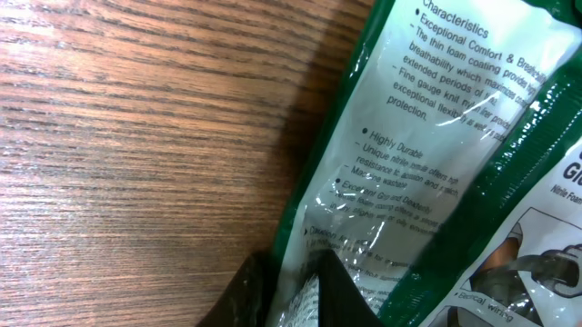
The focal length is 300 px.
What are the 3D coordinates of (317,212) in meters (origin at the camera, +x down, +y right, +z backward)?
(0.014, 0.008, -0.089)

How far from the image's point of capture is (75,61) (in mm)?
62

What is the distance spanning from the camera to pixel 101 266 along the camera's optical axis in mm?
82

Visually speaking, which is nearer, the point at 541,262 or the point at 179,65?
the point at 179,65

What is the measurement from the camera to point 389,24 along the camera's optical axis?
7.4 cm

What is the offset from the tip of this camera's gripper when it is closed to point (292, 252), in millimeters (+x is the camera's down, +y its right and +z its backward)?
(-7, 1, 7)

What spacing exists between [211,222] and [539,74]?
104mm

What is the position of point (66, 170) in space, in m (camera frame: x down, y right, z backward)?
(0.001, -0.054, -0.070)

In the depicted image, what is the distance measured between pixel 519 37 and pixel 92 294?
13.9cm

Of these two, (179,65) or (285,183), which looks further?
(285,183)

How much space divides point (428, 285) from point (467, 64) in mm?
76

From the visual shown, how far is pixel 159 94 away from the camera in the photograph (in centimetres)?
6.9

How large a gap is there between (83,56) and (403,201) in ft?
0.302

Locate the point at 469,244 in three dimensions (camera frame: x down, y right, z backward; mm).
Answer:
(28, 62, -102)

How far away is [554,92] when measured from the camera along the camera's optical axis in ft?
0.280

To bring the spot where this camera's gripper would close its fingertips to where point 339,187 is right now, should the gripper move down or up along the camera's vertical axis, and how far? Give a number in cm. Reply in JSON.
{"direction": "up", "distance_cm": 2.7}

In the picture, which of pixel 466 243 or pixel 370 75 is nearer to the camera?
pixel 370 75

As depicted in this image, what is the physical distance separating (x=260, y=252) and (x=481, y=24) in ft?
0.294

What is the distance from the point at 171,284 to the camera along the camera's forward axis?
0.091 m

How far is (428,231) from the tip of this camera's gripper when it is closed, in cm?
4.9

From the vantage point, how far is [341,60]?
0.257 feet

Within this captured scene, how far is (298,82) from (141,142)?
0.138ft

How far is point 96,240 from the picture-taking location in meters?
0.078

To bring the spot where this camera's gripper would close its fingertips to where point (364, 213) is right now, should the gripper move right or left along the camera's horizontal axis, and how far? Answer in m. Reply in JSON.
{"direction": "right", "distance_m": 0.024}

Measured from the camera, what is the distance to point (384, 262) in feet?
0.330
